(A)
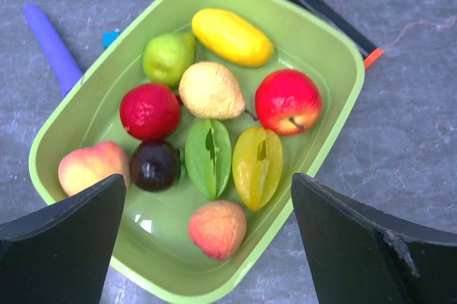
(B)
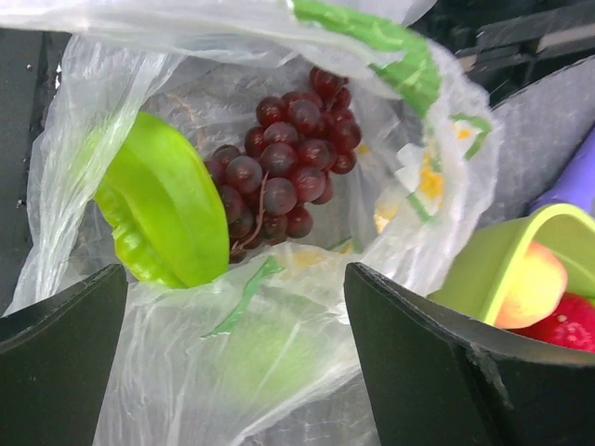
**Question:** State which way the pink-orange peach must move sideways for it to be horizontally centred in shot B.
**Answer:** Left.

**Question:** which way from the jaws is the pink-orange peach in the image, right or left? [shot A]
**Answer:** Left.

